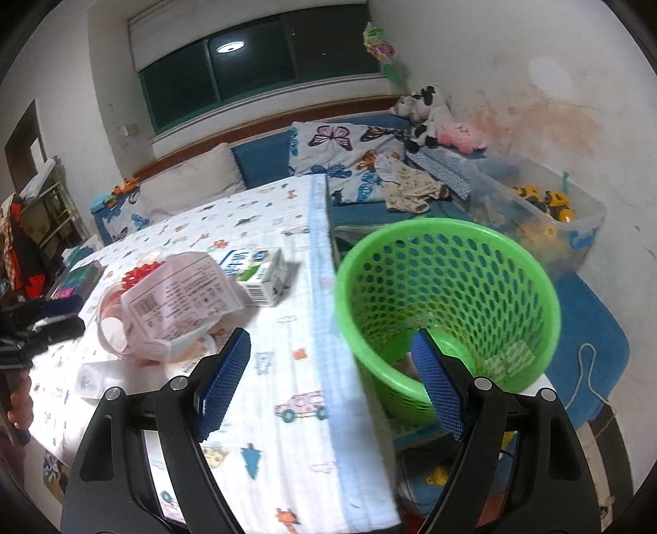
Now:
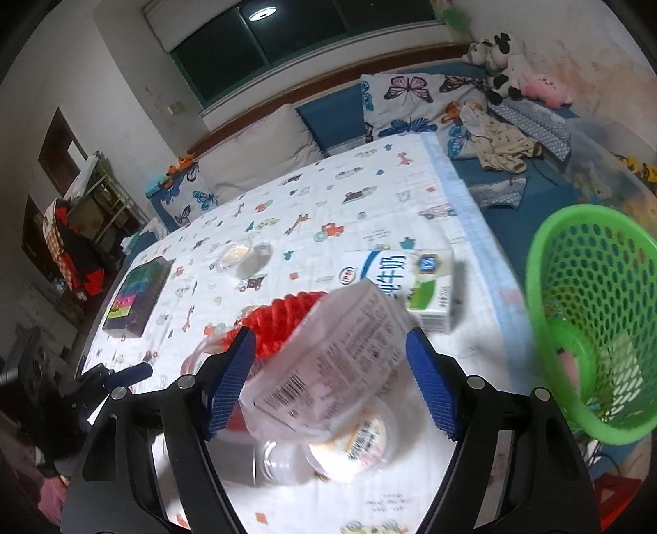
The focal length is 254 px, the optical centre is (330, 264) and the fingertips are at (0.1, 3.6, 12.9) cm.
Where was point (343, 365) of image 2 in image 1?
[181, 297]
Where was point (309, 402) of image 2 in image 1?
[160, 318]
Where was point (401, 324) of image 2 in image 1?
[231, 290]
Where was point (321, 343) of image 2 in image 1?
[168, 279]
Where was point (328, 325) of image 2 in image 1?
[174, 270]
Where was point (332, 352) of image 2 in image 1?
[174, 286]
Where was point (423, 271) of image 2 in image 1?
[256, 260]
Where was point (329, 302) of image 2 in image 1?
[176, 258]
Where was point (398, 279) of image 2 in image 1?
[239, 265]
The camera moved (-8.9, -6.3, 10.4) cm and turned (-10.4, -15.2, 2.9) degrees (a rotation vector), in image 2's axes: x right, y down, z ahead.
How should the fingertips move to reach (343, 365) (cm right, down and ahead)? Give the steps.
Match in image 1: (181, 297)
Lens distortion: noticeable, but triangulation still works here
With the camera's turn undone = (181, 297) rotated by (10.4, 15.2, -2.9) degrees = (262, 254)
Shift in y = 254 − 365 = -111 px
Pixels from centre = 254 − 264 = -10 px
Depth = (focal length × move down − pixels from centre × move ahead) ÷ shift = (254 × (-6.3) − (-10) × 10.4) ÷ (-111) = (-1600.2 − (-104)) ÷ (-111) = -1496.2 ÷ (-111) = 13.5 cm
Right of the camera ≈ 0.7 cm
Down from the camera ≈ 5.7 cm
From the fingertips = (right, down, depth) − fingertips = (0.7, 5.7, 13.5) − (0.1, 3.6, 12.9) = (0.6, 2.1, 0.6) cm
Would the fingertips close on that exact spot? no
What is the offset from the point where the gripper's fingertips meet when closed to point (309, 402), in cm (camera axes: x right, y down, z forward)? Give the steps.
Match in image 1: (160, 318)
Lens distortion: noticeable, but triangulation still works here
With the camera's turn undone = (160, 318) rotated by (10.4, 15.2, -2.9) degrees = (248, 273)
Shift in y = 273 − 402 = -129 px
Pixels from centre = 273 − 264 = 9 px
Depth = (focal length × move down − pixels from centre × move ahead) ÷ shift = (254 × (-6.3) − 9 × 10.4) ÷ (-129) = (-1600.2 − 93.6) ÷ (-129) = -1693.8 ÷ (-129) = 13.1 cm
Right of the camera ≈ -1.2 cm
Down from the camera ≈ 8.0 cm
From the fingertips = (right, down, depth) − fingertips = (-1.2, 8.0, 13.1) − (0.1, 3.6, 12.9) = (-1.3, 4.4, 0.2) cm
Would the fingertips close on that exact spot? no
